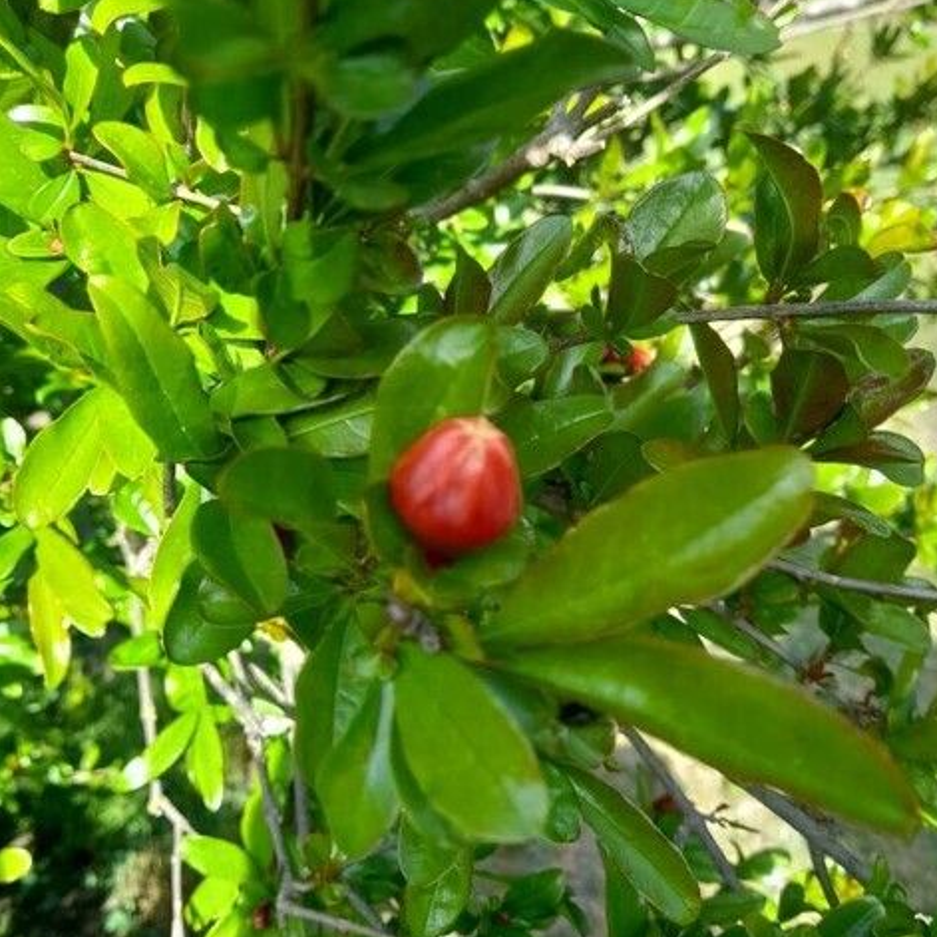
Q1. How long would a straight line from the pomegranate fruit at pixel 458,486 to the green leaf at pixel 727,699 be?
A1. 4.0 cm

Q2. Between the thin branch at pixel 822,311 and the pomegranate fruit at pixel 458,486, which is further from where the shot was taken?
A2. The thin branch

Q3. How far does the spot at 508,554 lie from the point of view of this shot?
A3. 19.8 cm

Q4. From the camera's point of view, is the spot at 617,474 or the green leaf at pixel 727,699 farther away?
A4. The spot at 617,474

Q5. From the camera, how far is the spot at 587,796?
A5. 25.0 cm

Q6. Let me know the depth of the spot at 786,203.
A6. 29.9 cm

